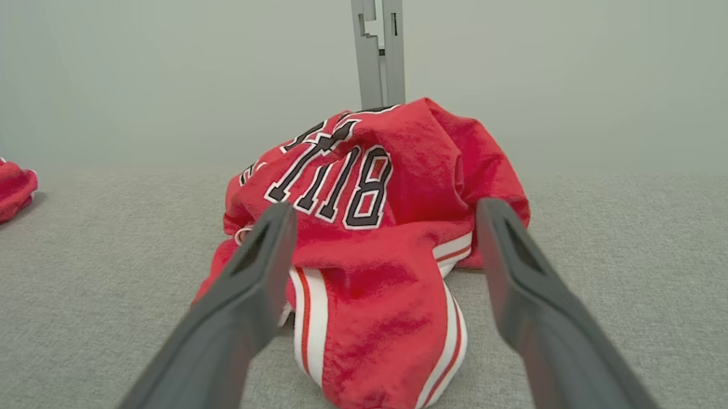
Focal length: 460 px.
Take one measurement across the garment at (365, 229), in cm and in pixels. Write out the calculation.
Actual size ≈ 17.6 cm
Edges: (301, 367), (426, 99)
Size in the image = √((426 - 301)² + (367 - 99)²) = 296 px
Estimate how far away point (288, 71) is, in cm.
80.3
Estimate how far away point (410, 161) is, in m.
0.29
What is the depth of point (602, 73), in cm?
69.9
